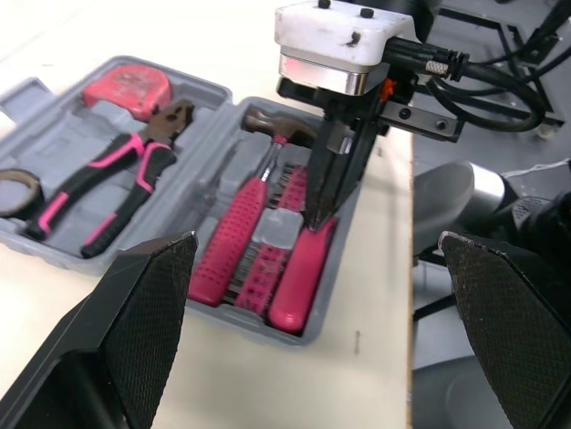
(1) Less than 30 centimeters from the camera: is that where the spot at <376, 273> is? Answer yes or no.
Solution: yes
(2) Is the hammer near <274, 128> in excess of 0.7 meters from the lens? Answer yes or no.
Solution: no
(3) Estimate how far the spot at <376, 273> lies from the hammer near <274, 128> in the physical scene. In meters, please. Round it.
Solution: about 0.14 meters
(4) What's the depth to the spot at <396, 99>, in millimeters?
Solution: about 197 millimeters
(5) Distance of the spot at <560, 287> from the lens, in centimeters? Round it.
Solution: about 7 centimeters
